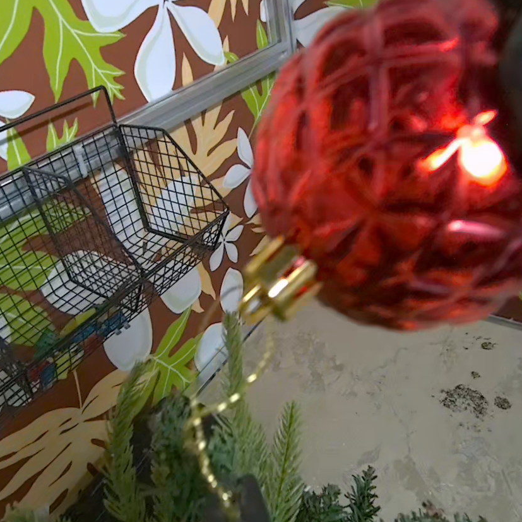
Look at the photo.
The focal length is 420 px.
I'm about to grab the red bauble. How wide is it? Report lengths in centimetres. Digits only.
3.5

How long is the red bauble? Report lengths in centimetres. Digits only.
5.0

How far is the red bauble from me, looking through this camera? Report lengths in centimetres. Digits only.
5.8

